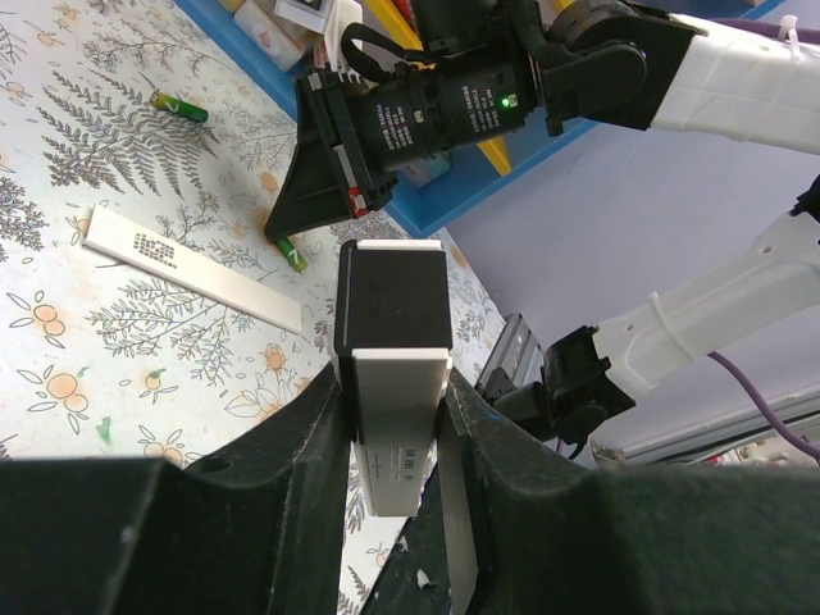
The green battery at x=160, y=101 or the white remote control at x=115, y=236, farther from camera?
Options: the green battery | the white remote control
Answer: the green battery
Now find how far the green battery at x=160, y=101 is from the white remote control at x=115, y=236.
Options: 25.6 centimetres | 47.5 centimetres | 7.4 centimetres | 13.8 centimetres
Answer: 13.8 centimetres
